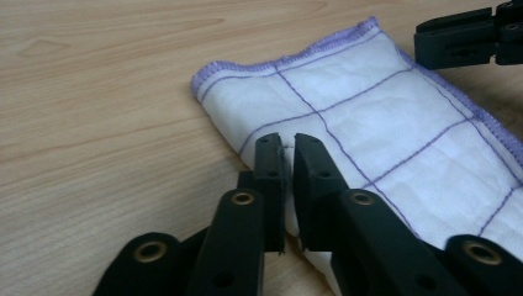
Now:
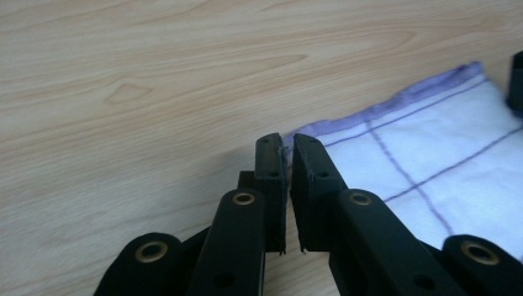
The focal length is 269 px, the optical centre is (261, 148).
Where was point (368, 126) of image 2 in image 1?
[276, 69]
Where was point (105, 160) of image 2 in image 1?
[17, 103]
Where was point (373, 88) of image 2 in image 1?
[285, 44]
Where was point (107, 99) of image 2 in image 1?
[21, 52]
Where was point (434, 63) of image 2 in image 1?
[343, 26]
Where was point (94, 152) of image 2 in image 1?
[5, 96]
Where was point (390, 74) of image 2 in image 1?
[302, 34]
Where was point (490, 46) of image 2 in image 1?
[392, 14]
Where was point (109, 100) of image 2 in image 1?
[22, 54]
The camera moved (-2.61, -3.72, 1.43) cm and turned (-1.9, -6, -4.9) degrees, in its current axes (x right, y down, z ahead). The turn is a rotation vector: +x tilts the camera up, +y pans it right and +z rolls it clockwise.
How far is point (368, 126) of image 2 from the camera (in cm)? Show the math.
Match in image 1: (276, 69)
Lens distortion: small
Without the rotation = (276, 69) rotated by (1.9, 6, 4.9) degrees = (312, 61)
Shift in y = 61 − 126 = -65 px
Pixels from centre = 61 − 148 = -87 px
Depth = (focal length × move down − pixels from centre × move ahead) / shift = (269 × (-3.72) − (-87) × 1.43) / (-65) = (-1000.68 − (-124.41)) / (-65) = -876.27 / (-65) = 13.5 cm
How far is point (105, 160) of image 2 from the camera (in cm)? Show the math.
Match in image 1: (17, 103)
Lens distortion: small
Without the rotation = (17, 103) rotated by (1.9, 6, 4.9) degrees = (67, 80)
Shift in y = 80 − 160 = -80 px
Pixels from centre = 80 − 148 = -68 px
Depth = (focal length × move down − pixels from centre × move ahead) / shift = (269 × (-3.72) − (-68) × 1.43) / (-80) = (-1000.68 − (-97.24)) / (-80) = -903.44 / (-80) = 11.3 cm
